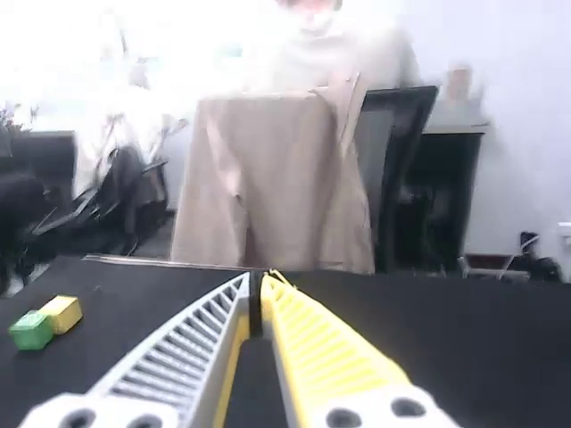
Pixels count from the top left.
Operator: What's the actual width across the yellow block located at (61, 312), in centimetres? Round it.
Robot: About 4 centimetres, judging by the image.
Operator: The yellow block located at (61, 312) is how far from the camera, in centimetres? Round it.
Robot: Close to 49 centimetres.
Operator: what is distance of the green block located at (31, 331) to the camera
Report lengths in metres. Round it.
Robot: It's about 0.46 metres away.
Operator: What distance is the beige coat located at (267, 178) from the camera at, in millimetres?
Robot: 734 millimetres from the camera.
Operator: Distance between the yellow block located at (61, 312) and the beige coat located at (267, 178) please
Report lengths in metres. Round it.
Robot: Approximately 0.39 metres.
